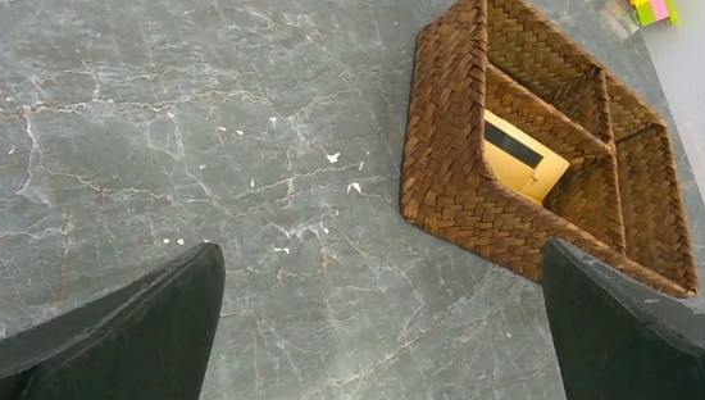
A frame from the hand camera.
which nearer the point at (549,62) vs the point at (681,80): the point at (549,62)
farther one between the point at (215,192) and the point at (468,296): the point at (468,296)
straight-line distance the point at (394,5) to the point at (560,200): 21.6 centimeters
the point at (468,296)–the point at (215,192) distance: 19.3 centimeters
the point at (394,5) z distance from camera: 46.1 centimeters
